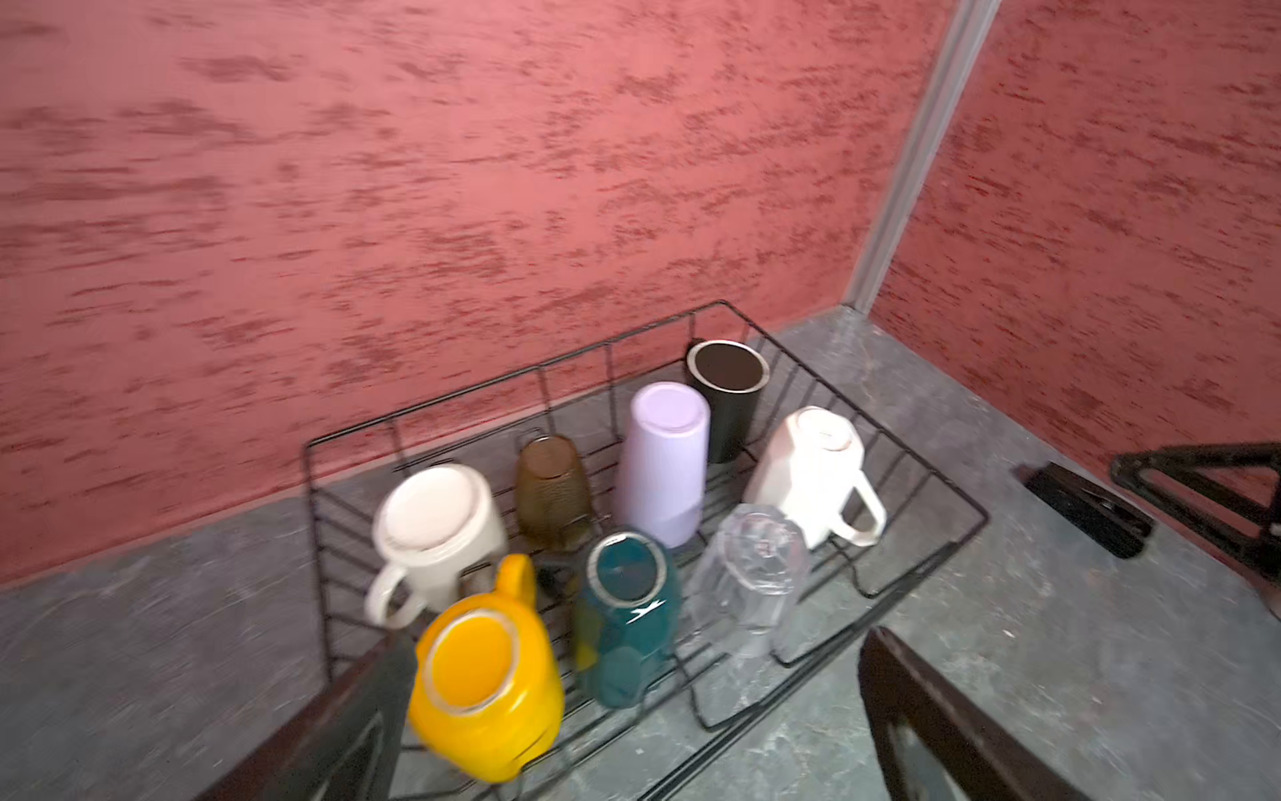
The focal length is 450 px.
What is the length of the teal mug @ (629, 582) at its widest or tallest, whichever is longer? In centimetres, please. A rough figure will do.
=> 12 cm
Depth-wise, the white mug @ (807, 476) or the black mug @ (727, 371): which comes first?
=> The white mug
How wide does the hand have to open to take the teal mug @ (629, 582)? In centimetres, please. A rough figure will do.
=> 6 cm
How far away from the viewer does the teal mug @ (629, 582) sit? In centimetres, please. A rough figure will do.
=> 27 cm
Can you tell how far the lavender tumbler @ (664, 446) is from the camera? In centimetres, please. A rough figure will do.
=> 34 cm
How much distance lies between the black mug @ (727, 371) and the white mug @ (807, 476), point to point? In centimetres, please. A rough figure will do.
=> 13 cm
